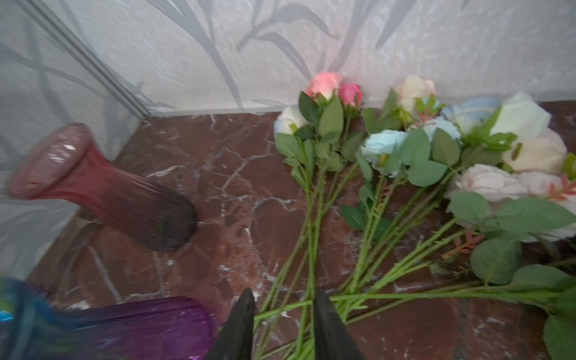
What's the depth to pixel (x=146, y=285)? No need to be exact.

The camera is 36 cm from pixel (x=146, y=285).

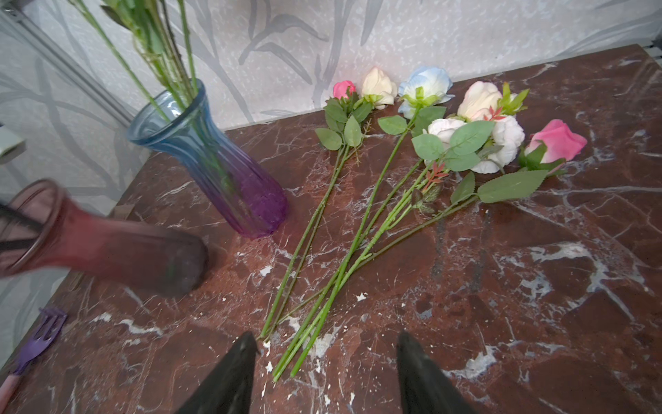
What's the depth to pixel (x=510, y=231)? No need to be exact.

The camera is 29 cm from pixel (x=510, y=231).

